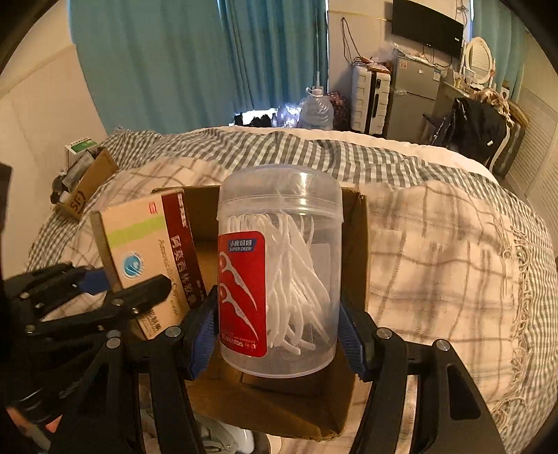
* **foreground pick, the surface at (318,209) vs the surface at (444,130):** surface at (318,209)
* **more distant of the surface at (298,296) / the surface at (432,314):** surface at (432,314)
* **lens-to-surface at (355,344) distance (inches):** 2.8
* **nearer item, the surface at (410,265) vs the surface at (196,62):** surface at (410,265)
